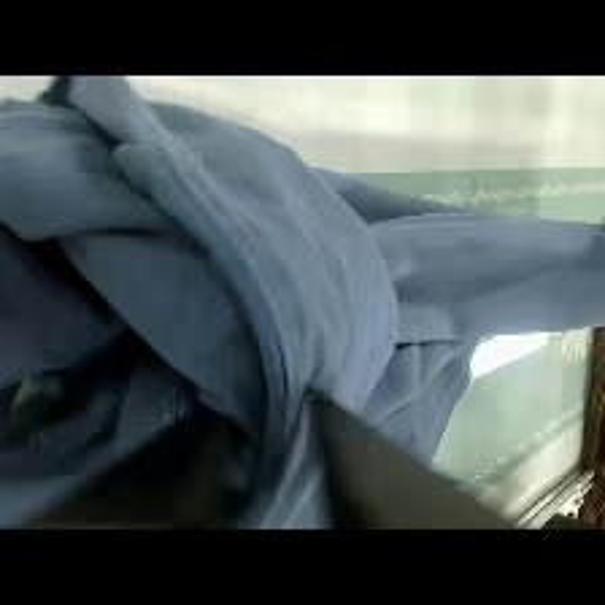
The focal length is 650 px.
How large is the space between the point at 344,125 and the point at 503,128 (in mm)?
177

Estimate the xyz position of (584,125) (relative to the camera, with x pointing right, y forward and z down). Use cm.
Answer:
(26.1, 56.0, -16.2)

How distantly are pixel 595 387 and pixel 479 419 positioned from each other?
24.5 centimetres

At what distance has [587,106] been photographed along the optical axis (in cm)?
56.0

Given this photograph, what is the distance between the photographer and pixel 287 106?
1.022 feet

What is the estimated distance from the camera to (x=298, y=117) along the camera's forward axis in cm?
31.8

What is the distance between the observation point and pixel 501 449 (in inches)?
21.38

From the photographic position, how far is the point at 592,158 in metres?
0.582

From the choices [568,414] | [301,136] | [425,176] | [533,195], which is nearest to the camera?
[301,136]

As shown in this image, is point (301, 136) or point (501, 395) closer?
point (301, 136)

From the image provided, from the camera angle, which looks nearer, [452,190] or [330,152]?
[330,152]

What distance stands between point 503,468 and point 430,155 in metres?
0.293

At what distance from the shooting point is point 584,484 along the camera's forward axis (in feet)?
2.240

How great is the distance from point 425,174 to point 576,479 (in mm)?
438

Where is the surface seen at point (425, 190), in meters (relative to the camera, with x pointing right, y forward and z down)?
(0.089, 0.405, -0.076)

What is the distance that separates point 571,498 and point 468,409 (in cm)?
25.3

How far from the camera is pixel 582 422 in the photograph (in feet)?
2.209

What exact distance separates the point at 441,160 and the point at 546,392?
285 mm

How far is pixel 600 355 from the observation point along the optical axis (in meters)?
0.666

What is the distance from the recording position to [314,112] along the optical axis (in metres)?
0.325

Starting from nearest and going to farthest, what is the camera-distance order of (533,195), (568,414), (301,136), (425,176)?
1. (301,136)
2. (425,176)
3. (533,195)
4. (568,414)

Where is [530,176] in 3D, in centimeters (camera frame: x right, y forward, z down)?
(19.3, 50.2, -10.6)

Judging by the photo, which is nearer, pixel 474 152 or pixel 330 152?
pixel 330 152
